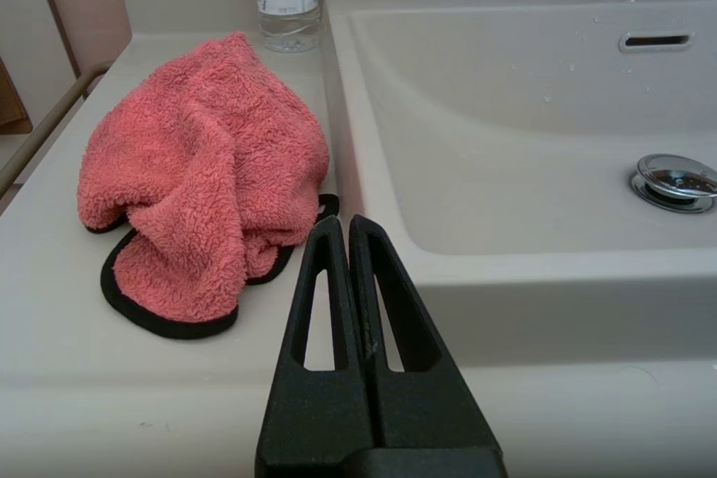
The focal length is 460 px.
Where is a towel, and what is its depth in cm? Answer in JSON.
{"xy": [204, 165], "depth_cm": 21.4}
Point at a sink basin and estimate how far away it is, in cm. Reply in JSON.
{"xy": [506, 106], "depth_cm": 46.2}
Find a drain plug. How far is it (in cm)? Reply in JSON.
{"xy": [676, 183], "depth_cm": 39.6}
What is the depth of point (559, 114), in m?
0.463
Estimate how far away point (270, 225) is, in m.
0.233
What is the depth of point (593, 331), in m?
0.188
